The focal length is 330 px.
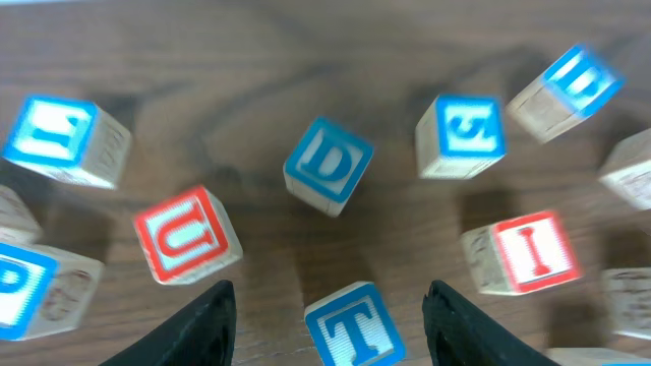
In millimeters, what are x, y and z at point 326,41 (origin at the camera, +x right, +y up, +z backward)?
(-1, 80, -186)

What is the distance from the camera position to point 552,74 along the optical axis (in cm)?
15.4

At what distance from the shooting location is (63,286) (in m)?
0.128

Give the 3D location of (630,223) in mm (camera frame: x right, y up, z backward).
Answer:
(156, -21, -169)

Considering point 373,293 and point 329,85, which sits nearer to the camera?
point 373,293

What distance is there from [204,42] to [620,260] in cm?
24.5

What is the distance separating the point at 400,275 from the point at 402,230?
0.069 ft

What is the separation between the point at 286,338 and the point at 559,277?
0.379 feet

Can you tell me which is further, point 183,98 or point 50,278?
point 183,98

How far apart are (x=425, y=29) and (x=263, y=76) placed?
9.8cm

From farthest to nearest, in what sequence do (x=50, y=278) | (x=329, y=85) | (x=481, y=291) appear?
(x=329, y=85), (x=481, y=291), (x=50, y=278)

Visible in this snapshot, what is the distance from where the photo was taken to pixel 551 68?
155 mm

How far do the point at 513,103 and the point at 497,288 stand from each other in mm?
99

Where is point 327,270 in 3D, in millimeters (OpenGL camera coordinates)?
(0, -41, -154)

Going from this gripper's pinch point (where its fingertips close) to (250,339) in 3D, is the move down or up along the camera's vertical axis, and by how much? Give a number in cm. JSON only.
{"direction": "down", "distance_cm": 3.4}

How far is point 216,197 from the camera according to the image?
16.1 cm

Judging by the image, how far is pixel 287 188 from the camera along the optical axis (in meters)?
0.164

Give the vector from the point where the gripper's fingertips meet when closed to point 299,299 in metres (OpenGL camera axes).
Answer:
(-0.012, -0.019, -0.055)

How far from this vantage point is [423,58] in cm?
18.7

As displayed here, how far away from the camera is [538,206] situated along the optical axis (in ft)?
0.553

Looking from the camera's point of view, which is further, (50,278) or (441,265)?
(441,265)

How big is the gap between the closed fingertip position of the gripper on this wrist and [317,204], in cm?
6.5

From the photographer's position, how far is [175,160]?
0.542ft

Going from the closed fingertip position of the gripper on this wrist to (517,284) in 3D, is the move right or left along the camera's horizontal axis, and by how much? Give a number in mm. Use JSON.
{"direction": "right", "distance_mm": 75}

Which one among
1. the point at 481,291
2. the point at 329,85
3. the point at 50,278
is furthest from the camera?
the point at 329,85

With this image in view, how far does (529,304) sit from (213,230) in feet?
0.488

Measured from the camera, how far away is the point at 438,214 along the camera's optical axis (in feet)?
0.541
